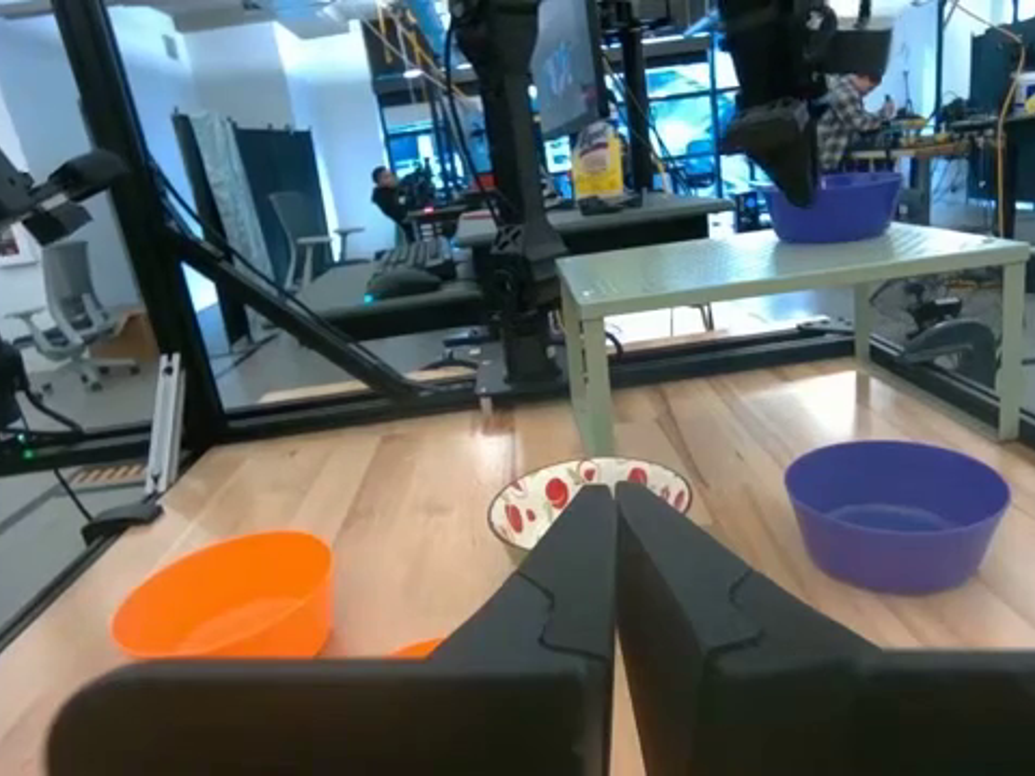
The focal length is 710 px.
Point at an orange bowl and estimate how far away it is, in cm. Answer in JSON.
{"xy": [236, 602], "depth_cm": 44.4}
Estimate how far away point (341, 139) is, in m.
4.474
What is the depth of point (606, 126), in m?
1.325
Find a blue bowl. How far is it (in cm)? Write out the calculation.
Pixel: (848, 216)
Edges: (771, 215), (897, 202)
Span in pixels = sqrt((897 - 771)^2 + (215 - 202)^2) = 127 px
Physical span: about 10.2 cm
Depth = focal length * physical span / span in pixels = 710 * 10.2 / 127 = 57.0 cm
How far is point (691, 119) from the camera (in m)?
4.292
